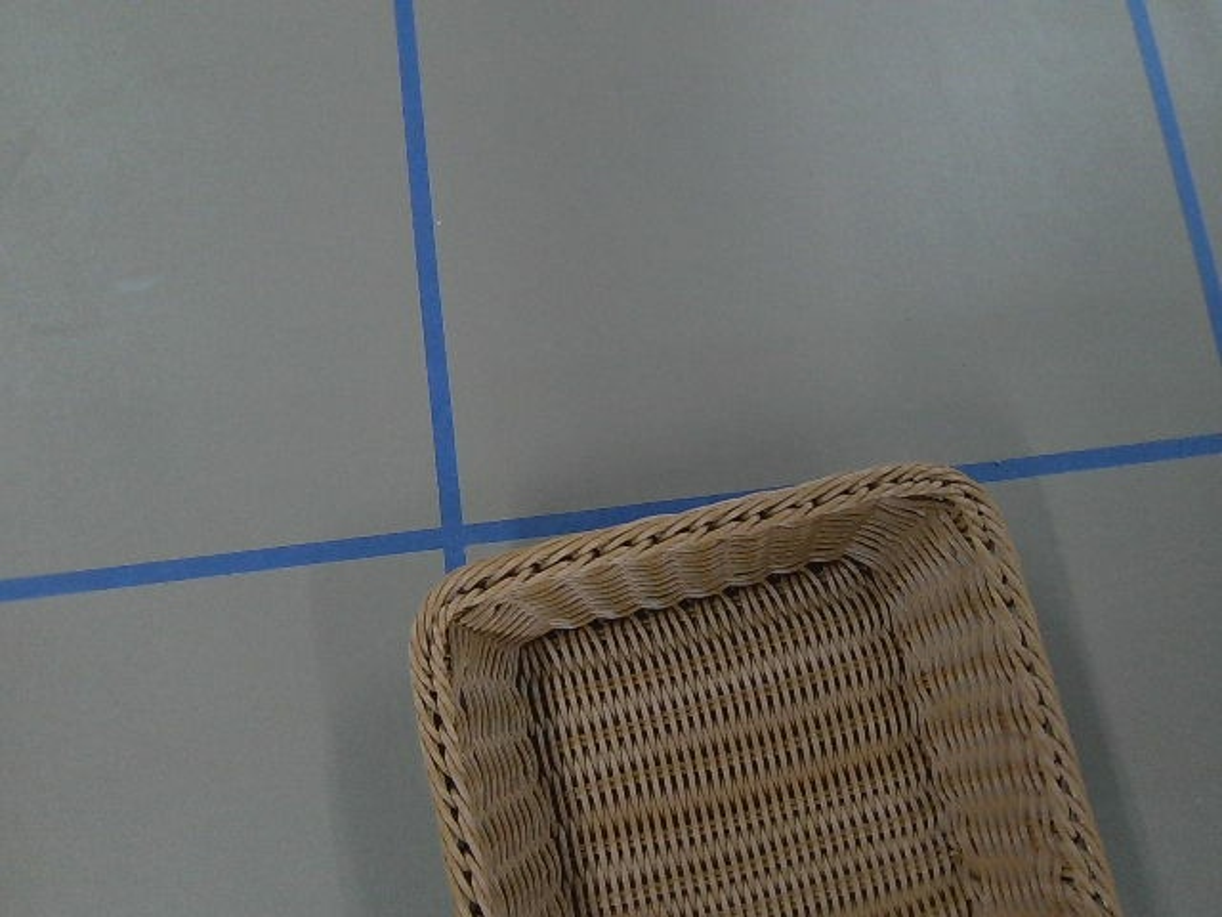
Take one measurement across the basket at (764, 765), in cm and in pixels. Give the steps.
True size ≈ 24.8 cm
Edges: (433, 804), (1053, 680)
Size in the image = √((1053 - 433)² + (804 - 680)²) = 632 px
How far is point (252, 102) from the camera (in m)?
0.47
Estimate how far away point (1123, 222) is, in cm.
47.3
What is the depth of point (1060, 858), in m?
0.35
